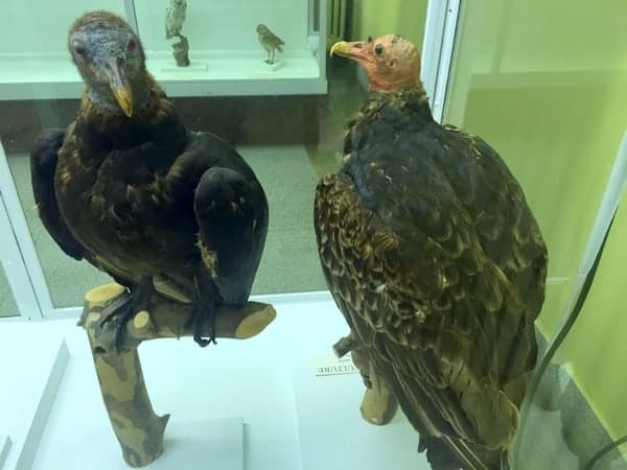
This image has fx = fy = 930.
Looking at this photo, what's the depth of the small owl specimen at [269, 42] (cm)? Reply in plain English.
Seen from the camera, the small owl specimen at [269, 42] lies at a depth of 459.7cm.
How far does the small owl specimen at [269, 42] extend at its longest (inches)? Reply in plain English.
Measured along its longest side, the small owl specimen at [269, 42] is about 7.9in.
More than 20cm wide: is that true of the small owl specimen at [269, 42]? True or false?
false
